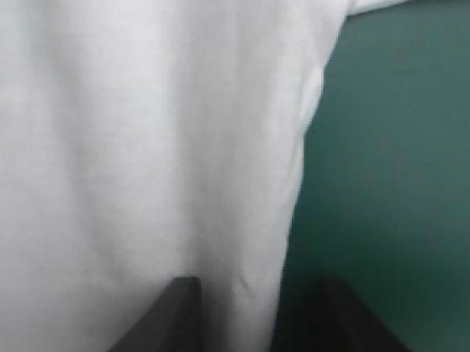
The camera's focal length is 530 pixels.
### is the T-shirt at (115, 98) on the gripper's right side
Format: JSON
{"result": false}

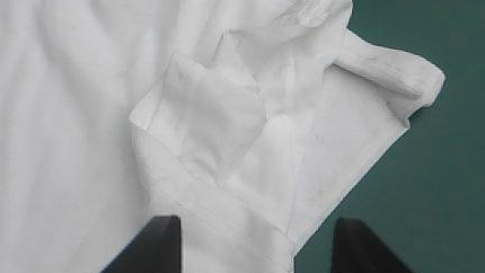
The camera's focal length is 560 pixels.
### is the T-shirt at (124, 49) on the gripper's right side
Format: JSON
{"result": false}

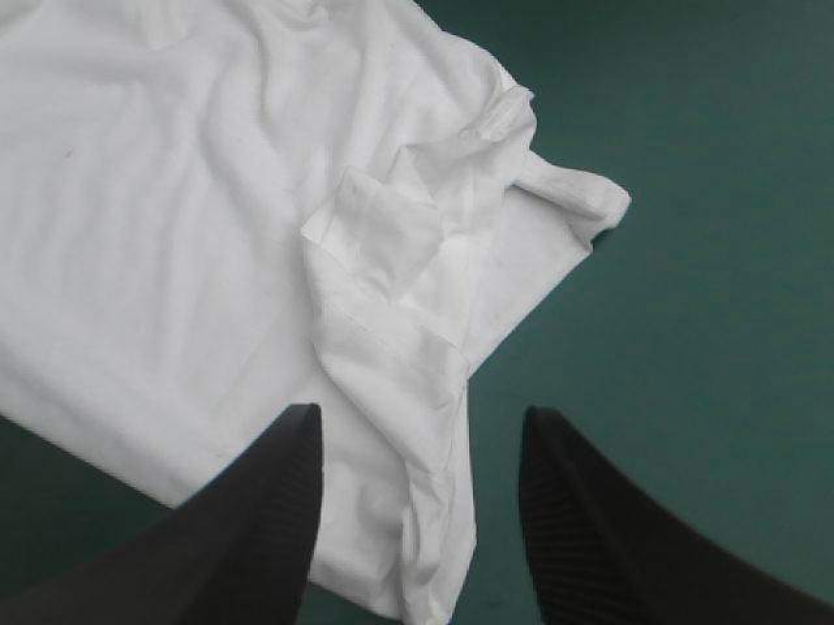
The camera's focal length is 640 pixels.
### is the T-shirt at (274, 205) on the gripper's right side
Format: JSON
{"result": false}

